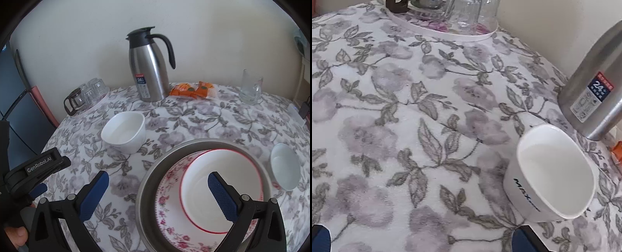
Prompt: how much deeper in the frame is the white square bowl at (551, 179) than the spot at pixel (555, 232)
Give it in cm. No need to be exact. Spell it out.
Response: five centimetres

Prompt: Say the depth of the floral-clothed tabletop at (360, 137). Give it in cm. No need to be exact. Spell it out.
Response: twenty-six centimetres

Prompt: Distance of the spot at pixel (582, 111) from the lens, in cm? No need to be exact. Spell it out.
Response: thirty-nine centimetres

Prompt: Distance of the spot at pixel (503, 47) from camera < 70 centimetres?
Response: yes

Prompt: Identify the one closer to the camera: the spot at pixel (331, 178) or the spot at pixel (549, 228).
Response: the spot at pixel (331, 178)

Prompt: So is the spot at pixel (442, 3) further from the camera than 27 centimetres, would you say?
Response: yes

Prompt: Let me know the depth of the spot at pixel (539, 74). Give it in cm. No need to be exact. Spell it out.
Response: forty-eight centimetres

